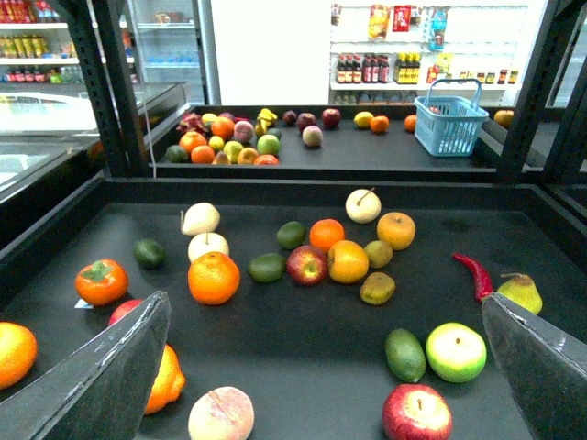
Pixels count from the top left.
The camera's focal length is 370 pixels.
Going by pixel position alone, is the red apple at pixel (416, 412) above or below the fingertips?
In the frame, the red apple at pixel (416, 412) is below the fingertips.

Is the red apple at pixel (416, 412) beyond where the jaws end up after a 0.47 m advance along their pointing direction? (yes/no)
No.

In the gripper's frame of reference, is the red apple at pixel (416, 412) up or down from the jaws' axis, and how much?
You'd move 14.1 in down.

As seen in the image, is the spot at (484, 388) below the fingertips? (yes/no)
Yes.

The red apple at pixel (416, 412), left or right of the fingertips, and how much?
Should be 5.7 in to the right.

